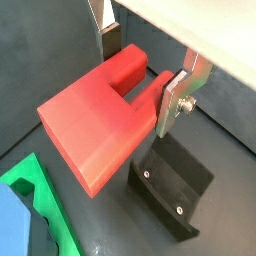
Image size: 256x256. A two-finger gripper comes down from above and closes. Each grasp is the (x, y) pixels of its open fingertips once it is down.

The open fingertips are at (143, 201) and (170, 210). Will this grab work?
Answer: No

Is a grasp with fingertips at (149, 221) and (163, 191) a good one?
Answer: Yes

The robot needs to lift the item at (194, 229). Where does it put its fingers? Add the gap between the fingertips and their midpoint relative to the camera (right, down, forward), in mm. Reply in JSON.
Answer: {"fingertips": [[148, 216], [161, 192]], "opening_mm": 40, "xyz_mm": [51, 96, 265]}

